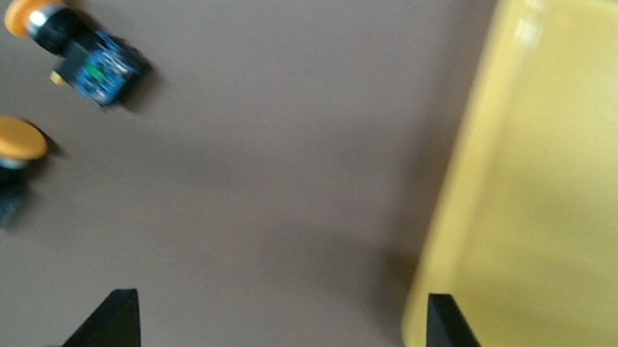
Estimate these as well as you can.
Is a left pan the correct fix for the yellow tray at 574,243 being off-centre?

no

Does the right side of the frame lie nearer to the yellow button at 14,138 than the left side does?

no

